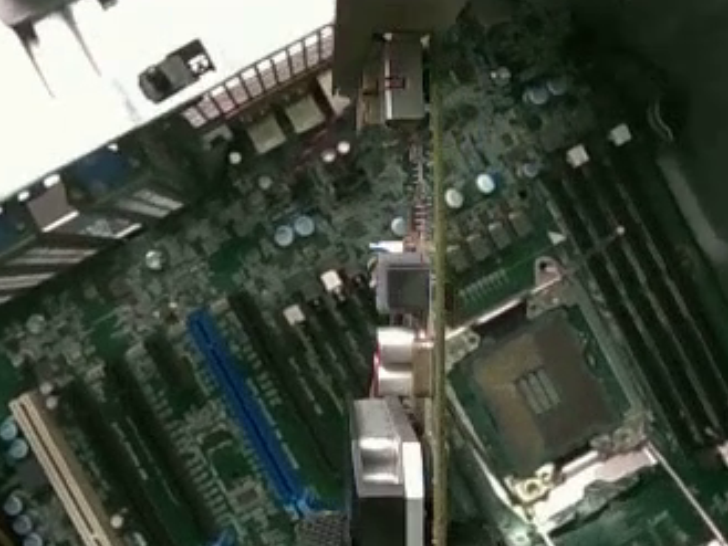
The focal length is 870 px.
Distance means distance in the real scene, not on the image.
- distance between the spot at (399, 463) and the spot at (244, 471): 251 mm
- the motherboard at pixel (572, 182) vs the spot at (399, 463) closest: The spot at (399, 463)
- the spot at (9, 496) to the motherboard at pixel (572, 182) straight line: 280 mm
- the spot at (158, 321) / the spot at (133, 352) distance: 17 mm
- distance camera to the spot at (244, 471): 378 mm
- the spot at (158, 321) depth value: 377 mm
